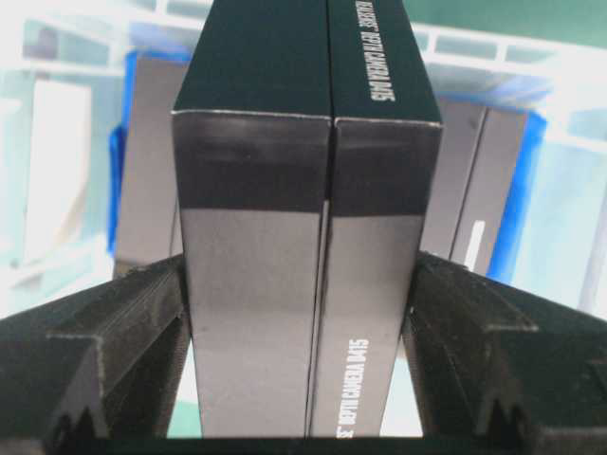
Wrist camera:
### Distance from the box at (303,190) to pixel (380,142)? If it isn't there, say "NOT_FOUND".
16 mm.

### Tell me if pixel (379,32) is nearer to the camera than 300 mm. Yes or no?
Yes.

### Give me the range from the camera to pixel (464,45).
266 mm.

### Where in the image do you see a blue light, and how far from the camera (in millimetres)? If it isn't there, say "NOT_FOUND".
NOT_FOUND

